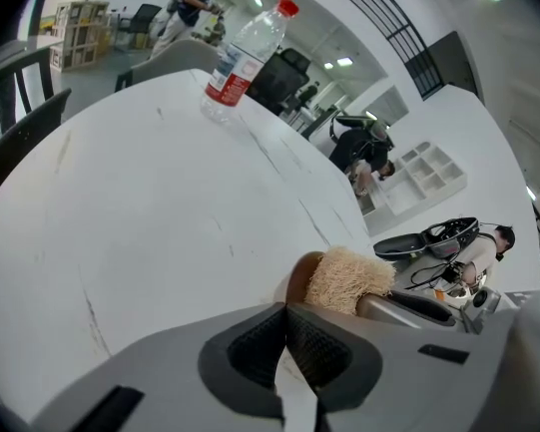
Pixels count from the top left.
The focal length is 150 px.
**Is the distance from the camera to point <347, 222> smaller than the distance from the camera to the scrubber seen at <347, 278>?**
no

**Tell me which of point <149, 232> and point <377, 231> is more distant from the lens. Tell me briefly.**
Point <377, 231>, it's more distant.

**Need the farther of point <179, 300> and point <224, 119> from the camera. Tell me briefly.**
Point <224, 119>.

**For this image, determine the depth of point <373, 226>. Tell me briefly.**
That's 186.6 cm.

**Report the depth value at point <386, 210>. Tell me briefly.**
165.2 cm from the camera.

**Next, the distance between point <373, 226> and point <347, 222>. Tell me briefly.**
Roughly 196.8 cm in a straight line.

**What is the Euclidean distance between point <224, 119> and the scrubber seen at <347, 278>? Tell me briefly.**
31.5 cm or so.

